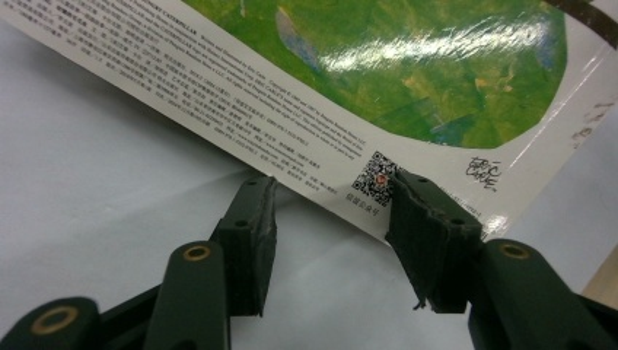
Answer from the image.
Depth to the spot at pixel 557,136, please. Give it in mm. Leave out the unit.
100
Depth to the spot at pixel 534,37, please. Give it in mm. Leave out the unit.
96
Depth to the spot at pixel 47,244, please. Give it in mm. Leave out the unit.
86
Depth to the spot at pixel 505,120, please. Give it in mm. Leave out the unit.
98
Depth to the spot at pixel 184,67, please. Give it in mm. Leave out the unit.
84
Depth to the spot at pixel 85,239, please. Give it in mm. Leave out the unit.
90
